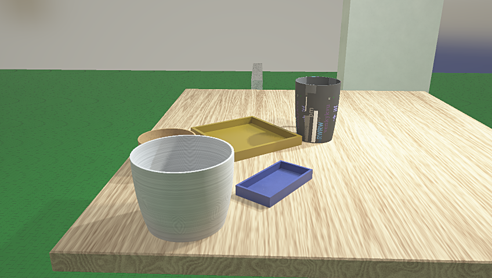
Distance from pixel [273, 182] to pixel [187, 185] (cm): 22
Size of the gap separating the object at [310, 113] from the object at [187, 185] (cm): 30
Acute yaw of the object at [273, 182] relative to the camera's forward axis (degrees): 38
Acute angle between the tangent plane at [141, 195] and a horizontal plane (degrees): 85
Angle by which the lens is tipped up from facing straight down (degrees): 70
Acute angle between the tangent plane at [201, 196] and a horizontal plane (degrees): 86
